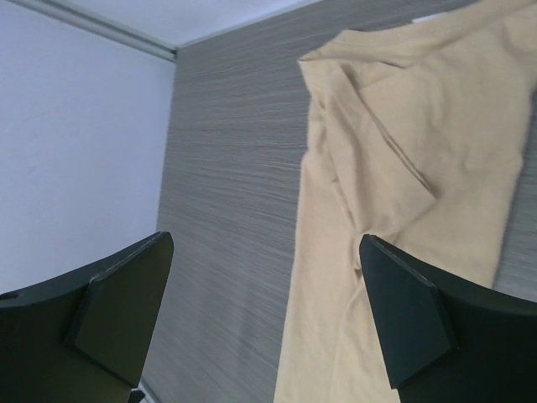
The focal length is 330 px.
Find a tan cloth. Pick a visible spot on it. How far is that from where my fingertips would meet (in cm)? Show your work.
Where the fingertips would meet: at (263, 240), depth ~ 14.9 cm
Tan cloth: at (420, 109), depth ~ 30.8 cm
Ahead = object depth - fingertip depth = 30.8 - 14.9 = 15.9 cm
Right of the fingertips ~ 14.5 cm
Down from the fingertips ~ -10.4 cm
Total distance = sqrt(ahead**2 + right**2 + down**2) = sqrt(15.9**2 + 14.5**2 + (-10.4)**2) = 23.9 cm
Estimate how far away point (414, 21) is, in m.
0.32
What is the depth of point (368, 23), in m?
0.36
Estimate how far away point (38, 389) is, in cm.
6.9
